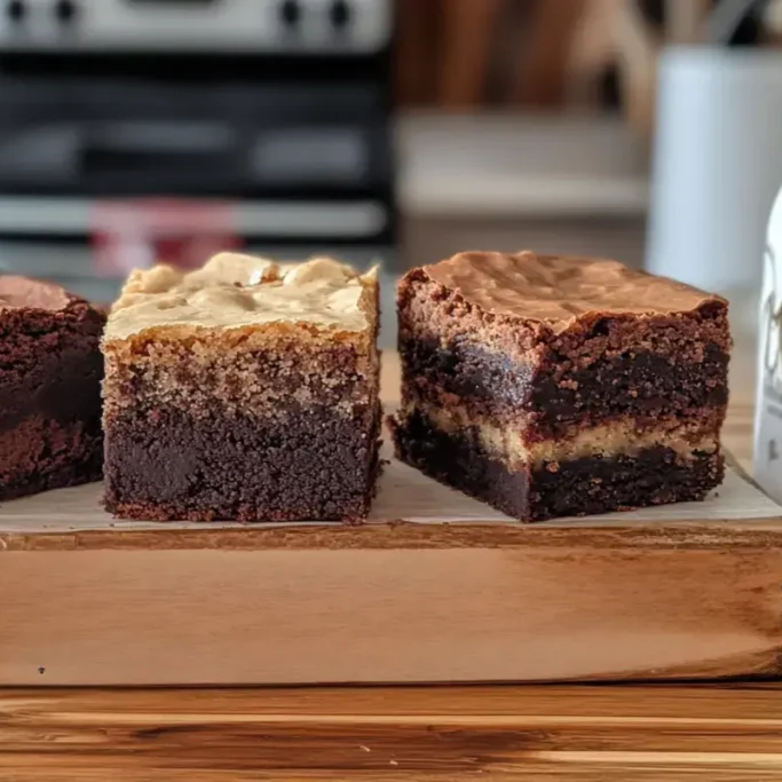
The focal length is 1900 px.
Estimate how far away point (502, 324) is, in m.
0.416
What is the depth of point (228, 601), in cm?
41.1
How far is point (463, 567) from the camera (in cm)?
40.9
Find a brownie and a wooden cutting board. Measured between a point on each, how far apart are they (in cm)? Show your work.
Brownie: at (561, 384), depth ≈ 41.3 cm
Wooden cutting board: at (253, 592), depth ≈ 41.1 cm
Difference across the image ≈ 8.1 cm
Depth difference = 41.3 − 41.1 = 0.2 cm
Distance = √(difference across the image² + depth difference²) = √(8.1² + 0.2²) = 8.1 cm
